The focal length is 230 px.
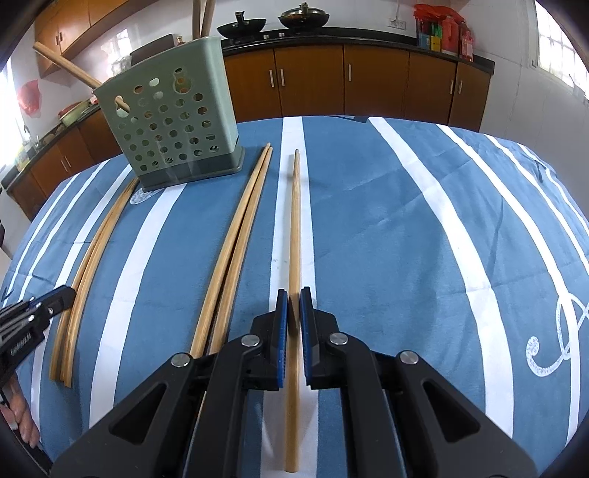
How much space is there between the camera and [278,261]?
0.145 metres

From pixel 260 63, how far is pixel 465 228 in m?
1.241

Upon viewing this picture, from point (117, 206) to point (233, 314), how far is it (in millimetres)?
204

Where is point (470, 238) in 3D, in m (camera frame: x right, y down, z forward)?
(0.140, 0.000, 0.141)

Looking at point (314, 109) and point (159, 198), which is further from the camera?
point (314, 109)

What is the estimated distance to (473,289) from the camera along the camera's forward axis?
0.374 ft

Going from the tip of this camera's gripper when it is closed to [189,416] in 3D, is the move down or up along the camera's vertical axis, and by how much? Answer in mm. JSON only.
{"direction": "down", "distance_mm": 19}

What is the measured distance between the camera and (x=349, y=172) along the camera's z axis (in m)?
0.203

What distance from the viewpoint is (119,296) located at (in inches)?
5.25

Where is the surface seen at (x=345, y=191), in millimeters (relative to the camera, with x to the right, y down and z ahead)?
(43, -40, 185)

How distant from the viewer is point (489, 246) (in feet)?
0.438

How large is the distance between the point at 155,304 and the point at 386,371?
14.2 centimetres

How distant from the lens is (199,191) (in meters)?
0.204

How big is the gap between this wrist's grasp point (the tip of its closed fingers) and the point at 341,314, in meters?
0.027

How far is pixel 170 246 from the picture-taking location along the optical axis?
0.161m

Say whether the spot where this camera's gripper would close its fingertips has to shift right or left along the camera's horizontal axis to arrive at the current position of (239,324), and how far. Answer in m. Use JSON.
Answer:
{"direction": "left", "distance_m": 0.032}

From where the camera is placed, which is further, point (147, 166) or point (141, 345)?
point (147, 166)

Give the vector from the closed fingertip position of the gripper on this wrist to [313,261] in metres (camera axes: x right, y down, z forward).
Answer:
(0.011, -0.022, 0.014)

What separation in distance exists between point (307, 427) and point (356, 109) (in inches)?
55.98

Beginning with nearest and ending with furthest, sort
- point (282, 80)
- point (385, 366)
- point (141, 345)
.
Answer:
point (385, 366)
point (141, 345)
point (282, 80)

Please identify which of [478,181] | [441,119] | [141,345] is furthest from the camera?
[441,119]

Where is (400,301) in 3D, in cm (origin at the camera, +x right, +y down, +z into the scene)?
(6.2, 3.6, 11.9)

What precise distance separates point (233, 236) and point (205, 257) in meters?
0.025

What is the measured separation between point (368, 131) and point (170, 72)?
0.240m

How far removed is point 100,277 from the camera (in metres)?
0.145

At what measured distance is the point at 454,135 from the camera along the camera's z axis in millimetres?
269

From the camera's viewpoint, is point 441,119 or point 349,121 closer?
point 349,121
